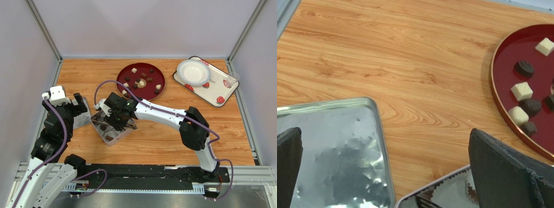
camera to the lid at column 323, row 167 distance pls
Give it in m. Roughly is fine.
0.42 metres, roughly.

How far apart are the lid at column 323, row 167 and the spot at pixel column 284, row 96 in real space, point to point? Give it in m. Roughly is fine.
Around 0.14 metres.

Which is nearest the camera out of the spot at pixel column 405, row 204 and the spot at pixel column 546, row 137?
The spot at pixel column 405, row 204 is closest.

